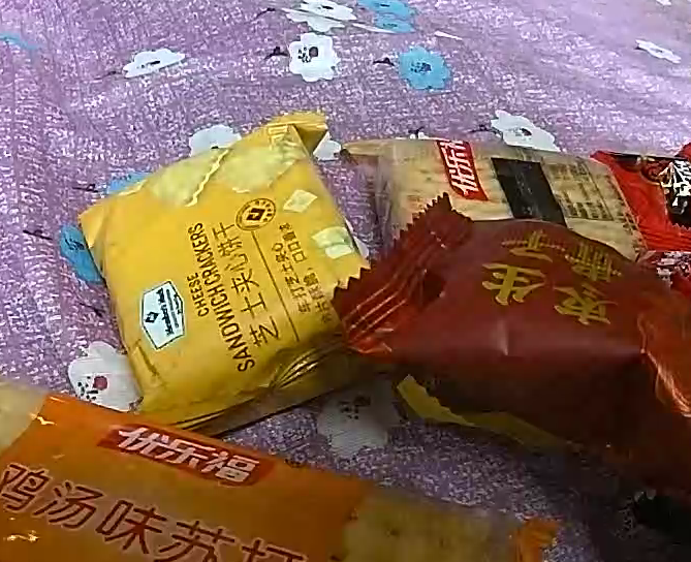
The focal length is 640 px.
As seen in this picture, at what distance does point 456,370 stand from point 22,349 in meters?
0.099

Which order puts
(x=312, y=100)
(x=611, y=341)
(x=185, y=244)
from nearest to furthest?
(x=611, y=341), (x=185, y=244), (x=312, y=100)

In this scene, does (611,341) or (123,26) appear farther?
(123,26)

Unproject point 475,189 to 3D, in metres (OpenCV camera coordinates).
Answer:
(0.034, -0.024, 0.160)

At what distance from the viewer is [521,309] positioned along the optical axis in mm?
93

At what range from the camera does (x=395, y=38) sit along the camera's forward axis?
23.8 cm

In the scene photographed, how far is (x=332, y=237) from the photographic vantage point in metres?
0.117

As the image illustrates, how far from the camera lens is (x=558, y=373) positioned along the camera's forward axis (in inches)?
3.53

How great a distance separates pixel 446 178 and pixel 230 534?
0.109 m

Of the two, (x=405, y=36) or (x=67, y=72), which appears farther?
(x=405, y=36)

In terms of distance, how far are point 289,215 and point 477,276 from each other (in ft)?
0.133

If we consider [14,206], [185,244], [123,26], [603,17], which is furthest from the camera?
[603,17]

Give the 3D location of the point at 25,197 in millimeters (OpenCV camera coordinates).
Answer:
(-90, -26, 164)

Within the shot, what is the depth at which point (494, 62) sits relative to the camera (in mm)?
245

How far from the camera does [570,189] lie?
16.7 centimetres

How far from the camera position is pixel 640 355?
87 millimetres

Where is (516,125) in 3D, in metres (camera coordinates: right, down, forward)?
(0.062, -0.057, 0.218)

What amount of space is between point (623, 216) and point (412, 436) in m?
0.088

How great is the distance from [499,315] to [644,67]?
0.847 feet

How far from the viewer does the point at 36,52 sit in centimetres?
22.3

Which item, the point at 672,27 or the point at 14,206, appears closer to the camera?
the point at 14,206

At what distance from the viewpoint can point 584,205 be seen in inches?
6.42

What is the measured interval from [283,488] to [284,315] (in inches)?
1.20
